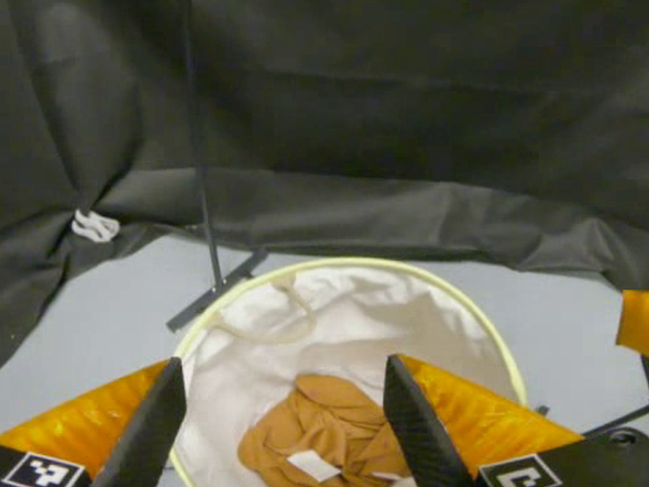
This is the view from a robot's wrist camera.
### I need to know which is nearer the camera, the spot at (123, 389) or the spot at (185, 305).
The spot at (123, 389) is nearer.

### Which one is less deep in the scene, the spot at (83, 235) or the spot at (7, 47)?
Closer: the spot at (7, 47)

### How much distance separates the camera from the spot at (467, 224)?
1044 millimeters, roughly.

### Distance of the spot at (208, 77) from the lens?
Its depth is about 747 millimeters.

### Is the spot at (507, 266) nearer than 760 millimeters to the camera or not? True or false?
False.

